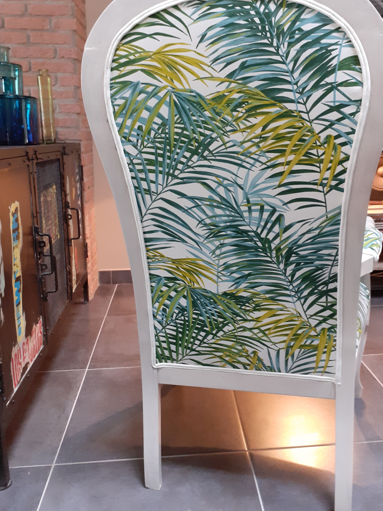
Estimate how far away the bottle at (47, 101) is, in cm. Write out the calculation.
Opposite edges: (43, 69), (49, 143)
Physical span ≈ 31.7 cm
Apparent span = sqrt((49 - 43)^2 + (143 - 69)^2) = 74 px
Focal length ≈ 450 px
Distance = focal length * physical span / apparent span = 450 * 31.7 / 74 = 192.8 cm
